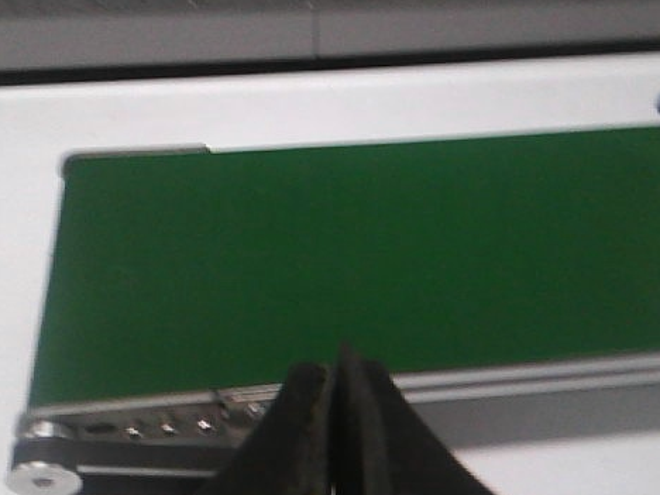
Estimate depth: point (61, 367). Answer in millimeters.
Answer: 292
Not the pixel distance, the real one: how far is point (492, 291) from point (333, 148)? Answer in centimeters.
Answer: 12.6
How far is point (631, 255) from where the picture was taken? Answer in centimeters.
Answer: 34.4
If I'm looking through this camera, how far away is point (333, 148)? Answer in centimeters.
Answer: 39.4
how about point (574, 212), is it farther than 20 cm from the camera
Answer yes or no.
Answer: yes
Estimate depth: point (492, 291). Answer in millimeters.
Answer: 328
